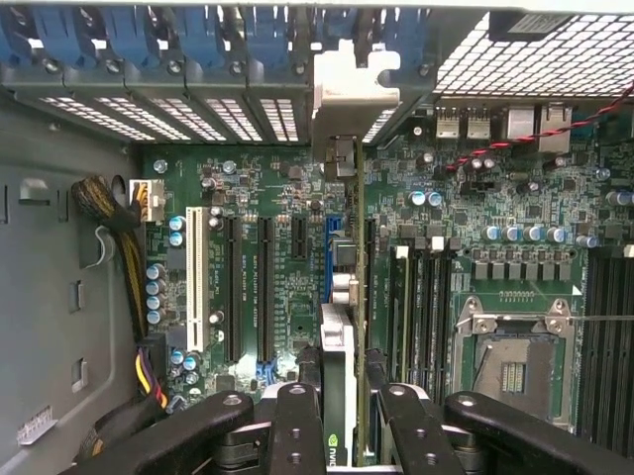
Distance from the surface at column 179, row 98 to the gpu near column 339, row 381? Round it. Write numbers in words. Five inches.
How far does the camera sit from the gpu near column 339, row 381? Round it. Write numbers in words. Five inches.
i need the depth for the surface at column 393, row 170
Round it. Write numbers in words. Nine inches.
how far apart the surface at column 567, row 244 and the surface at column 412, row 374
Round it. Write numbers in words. Five inches.
